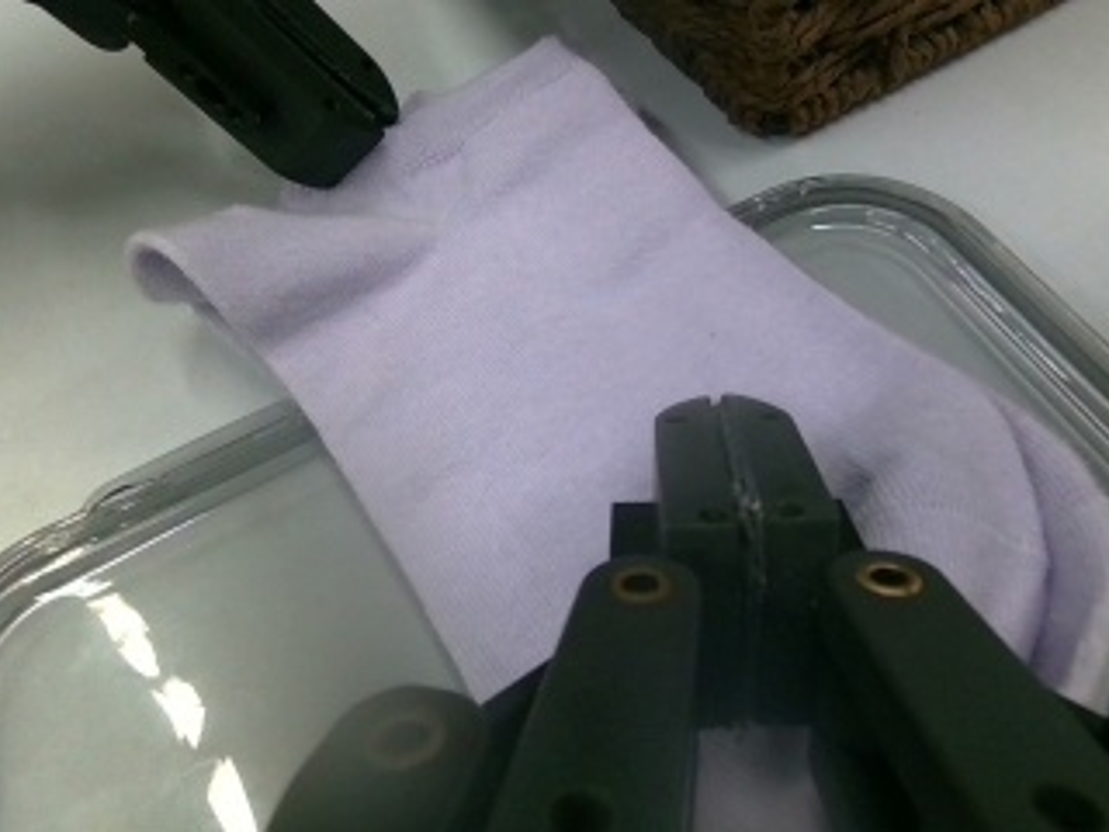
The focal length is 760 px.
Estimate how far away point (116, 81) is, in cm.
20.4
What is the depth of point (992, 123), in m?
0.160
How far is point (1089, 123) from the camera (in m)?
0.157
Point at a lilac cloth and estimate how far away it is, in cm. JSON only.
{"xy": [497, 299], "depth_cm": 12.9}
